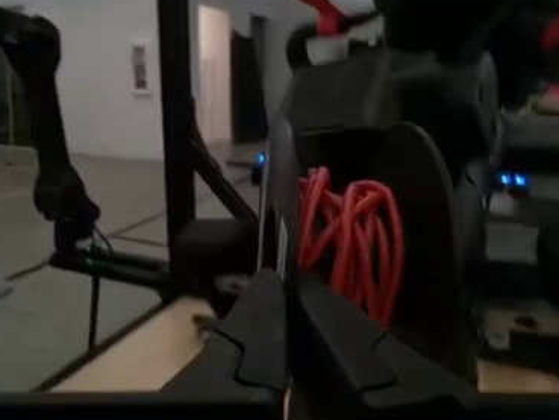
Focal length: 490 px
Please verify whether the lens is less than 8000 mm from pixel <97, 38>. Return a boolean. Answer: true
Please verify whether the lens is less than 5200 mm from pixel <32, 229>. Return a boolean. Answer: true
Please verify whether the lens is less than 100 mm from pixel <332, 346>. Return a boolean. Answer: true
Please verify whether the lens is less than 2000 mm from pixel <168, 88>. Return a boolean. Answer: true
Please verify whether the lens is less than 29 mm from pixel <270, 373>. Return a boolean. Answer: false
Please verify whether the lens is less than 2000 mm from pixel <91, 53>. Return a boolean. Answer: false
